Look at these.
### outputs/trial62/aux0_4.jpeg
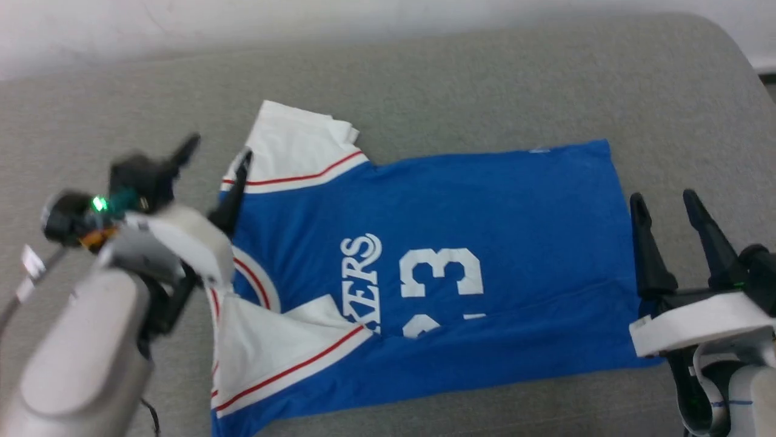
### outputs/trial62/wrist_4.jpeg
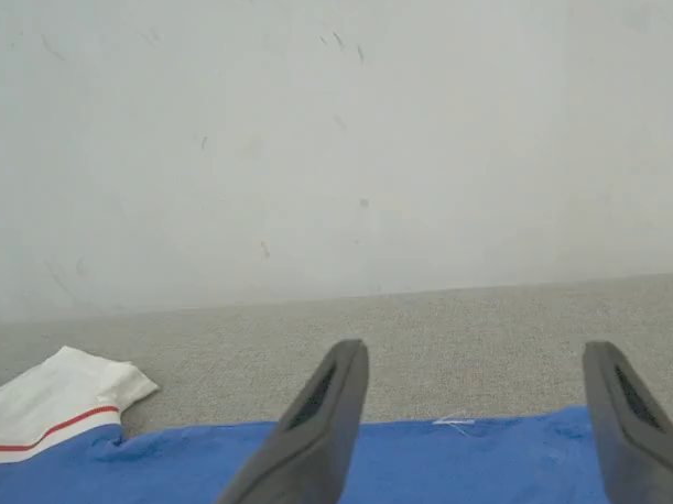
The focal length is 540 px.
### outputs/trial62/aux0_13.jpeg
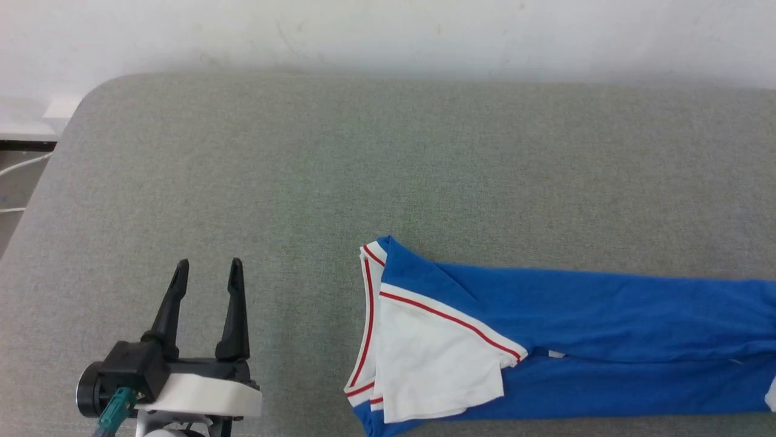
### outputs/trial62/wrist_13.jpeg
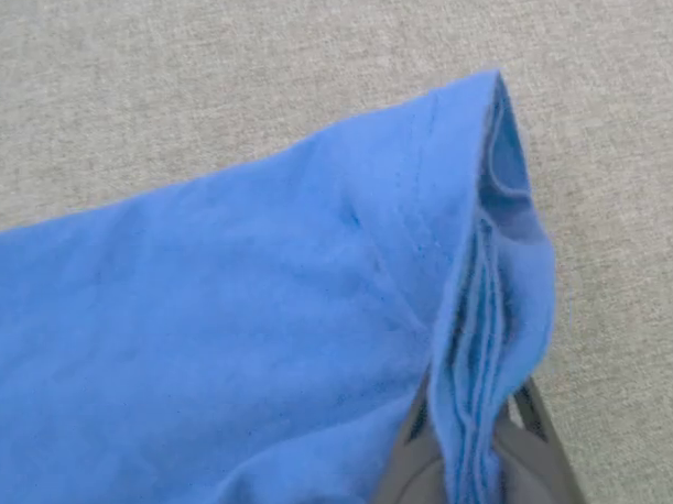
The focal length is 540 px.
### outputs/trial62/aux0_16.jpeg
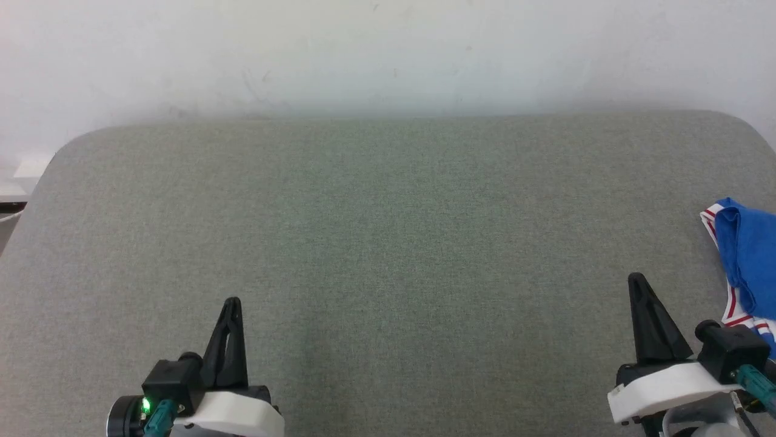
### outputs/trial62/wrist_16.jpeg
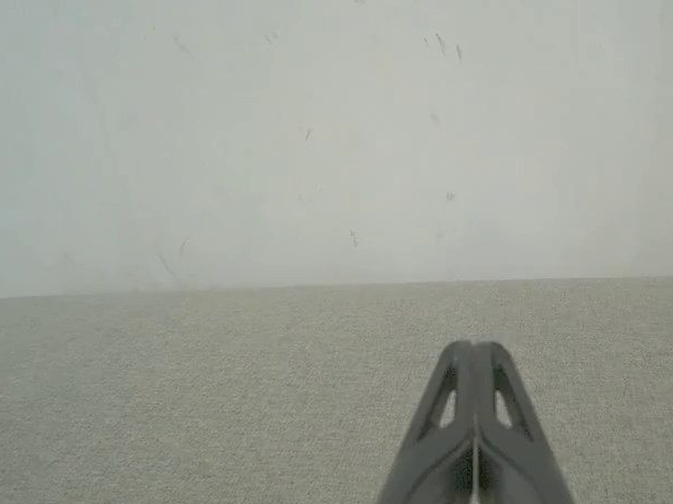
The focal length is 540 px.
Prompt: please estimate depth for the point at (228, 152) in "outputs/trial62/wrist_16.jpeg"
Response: 0.715 meters

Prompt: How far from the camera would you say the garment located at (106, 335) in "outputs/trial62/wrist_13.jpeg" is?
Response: 0.156 meters

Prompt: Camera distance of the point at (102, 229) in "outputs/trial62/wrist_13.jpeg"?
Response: 0.169 meters

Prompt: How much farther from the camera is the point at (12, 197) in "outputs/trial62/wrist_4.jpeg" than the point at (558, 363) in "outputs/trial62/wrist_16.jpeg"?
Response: 0.408 meters

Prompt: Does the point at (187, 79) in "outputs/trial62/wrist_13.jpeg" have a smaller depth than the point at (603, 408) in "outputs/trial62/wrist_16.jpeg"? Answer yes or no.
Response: yes

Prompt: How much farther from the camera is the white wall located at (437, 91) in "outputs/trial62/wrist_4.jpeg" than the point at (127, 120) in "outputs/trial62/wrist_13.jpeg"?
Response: 0.368 meters

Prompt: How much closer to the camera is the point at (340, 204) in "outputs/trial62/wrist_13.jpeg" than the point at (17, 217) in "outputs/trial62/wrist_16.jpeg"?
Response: 0.708 meters

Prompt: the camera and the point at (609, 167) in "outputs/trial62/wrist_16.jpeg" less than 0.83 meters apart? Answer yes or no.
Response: yes

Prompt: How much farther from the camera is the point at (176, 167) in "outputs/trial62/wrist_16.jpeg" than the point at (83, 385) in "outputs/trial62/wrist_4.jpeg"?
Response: 0.319 meters

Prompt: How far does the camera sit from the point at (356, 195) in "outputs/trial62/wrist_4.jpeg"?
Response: 0.630 meters

